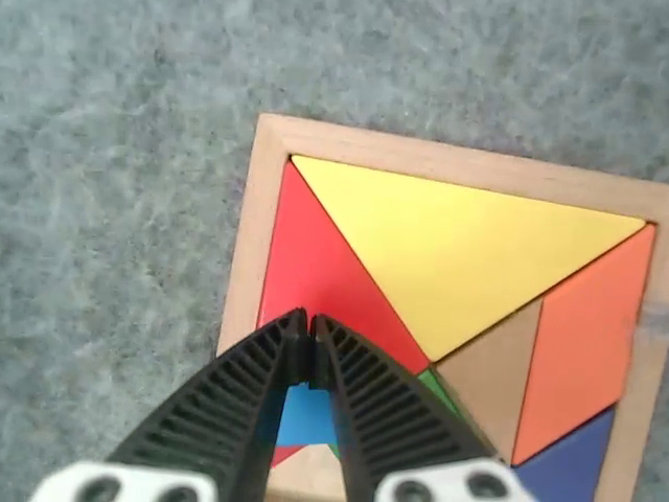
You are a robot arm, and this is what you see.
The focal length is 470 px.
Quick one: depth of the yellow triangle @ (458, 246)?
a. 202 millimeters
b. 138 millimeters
b.
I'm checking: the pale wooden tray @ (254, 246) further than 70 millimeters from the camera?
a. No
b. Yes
b.
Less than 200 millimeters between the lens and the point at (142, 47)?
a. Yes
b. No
a.
